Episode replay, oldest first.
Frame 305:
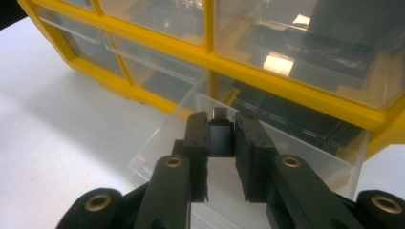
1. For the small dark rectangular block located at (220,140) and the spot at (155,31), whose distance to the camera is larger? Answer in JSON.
{"result": "spot at (155,31)"}
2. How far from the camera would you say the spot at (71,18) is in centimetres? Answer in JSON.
{"result_cm": 22.3}
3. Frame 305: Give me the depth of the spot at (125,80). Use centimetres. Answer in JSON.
{"result_cm": 28.1}
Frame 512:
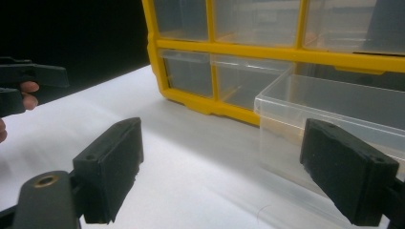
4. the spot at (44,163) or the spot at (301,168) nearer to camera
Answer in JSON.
{"result": "spot at (301,168)"}
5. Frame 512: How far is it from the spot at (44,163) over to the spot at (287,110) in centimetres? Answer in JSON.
{"result_cm": 32.2}
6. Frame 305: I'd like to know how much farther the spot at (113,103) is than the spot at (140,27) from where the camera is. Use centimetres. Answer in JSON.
{"result_cm": 10.5}
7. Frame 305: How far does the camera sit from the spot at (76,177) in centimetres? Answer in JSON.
{"result_cm": 23.1}
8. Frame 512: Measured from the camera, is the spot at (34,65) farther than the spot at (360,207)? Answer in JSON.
{"result": true}
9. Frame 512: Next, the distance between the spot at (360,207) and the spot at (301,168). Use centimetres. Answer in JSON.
{"result_cm": 12.2}
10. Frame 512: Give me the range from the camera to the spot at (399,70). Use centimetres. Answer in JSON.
{"result_cm": 17.9}
